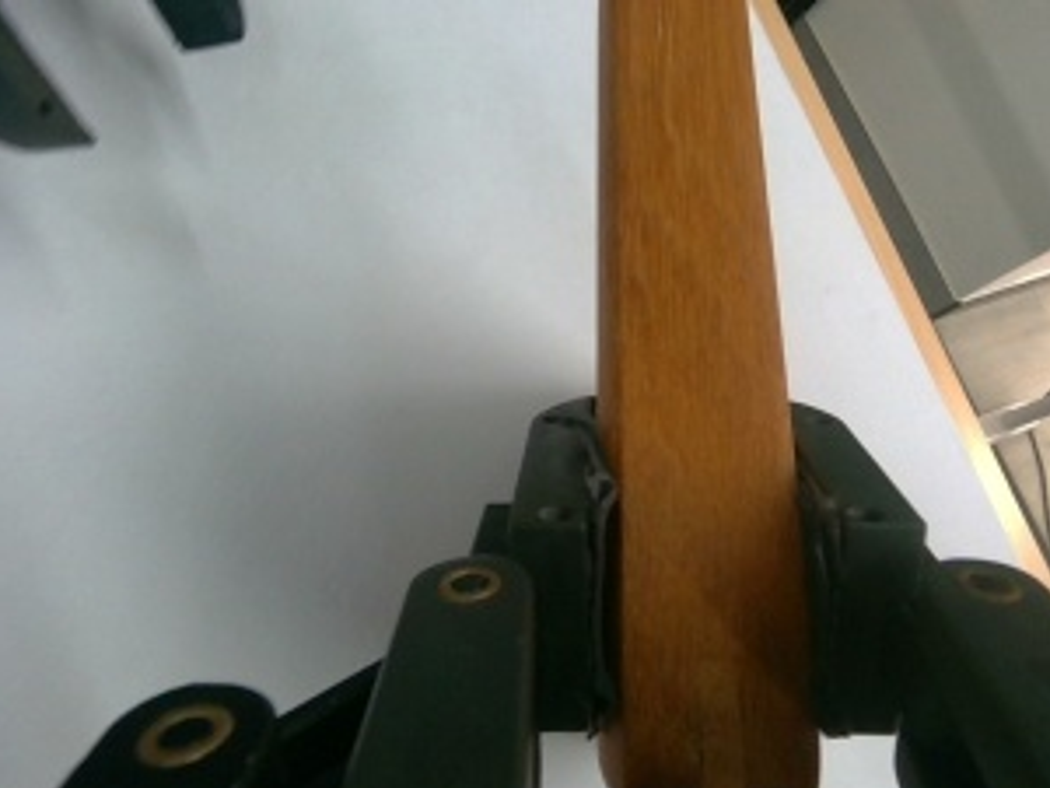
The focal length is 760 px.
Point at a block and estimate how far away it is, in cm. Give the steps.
Pixel: (684, 264)
Endpoints: (600, 407), (789, 405)
Size in the image = sqrt((789 - 600)^2 + (407 - 405)^2) = 189 px
Physical size: about 2.4 cm
Depth = focal length * physical size / size in the image = 760 * 2.4 / 189 = 9.7 cm
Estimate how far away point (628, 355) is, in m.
0.10
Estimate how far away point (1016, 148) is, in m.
1.56
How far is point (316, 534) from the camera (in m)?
0.21
